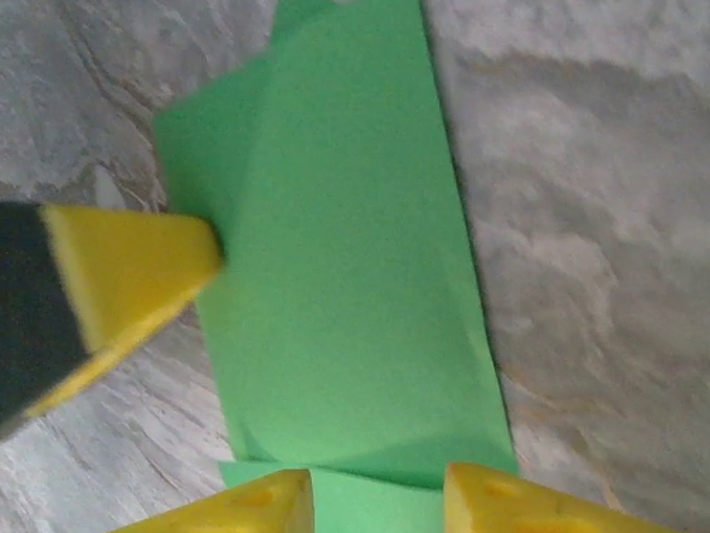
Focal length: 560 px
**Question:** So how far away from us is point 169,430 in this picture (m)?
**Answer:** It's about 0.209 metres away.

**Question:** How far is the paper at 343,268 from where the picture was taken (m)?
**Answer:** Somewhere near 0.125 metres.

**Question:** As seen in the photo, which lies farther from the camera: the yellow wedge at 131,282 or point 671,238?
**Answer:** The yellow wedge at 131,282, I'd say.

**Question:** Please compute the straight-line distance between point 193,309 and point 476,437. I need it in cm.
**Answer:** Approximately 10.2 centimetres.

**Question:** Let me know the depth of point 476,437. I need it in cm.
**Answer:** Roughly 11.0 centimetres.

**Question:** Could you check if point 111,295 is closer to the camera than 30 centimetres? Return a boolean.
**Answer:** true

